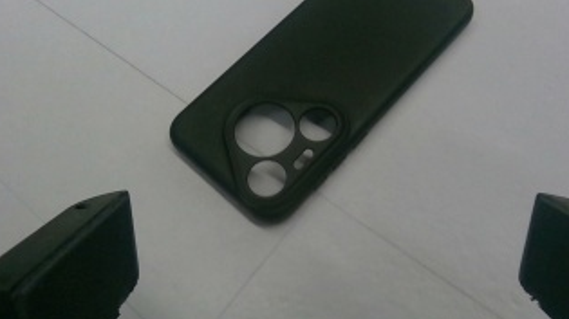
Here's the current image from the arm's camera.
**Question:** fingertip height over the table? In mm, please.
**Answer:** 67 millimetres.

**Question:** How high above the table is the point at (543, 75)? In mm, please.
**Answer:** 0 millimetres.

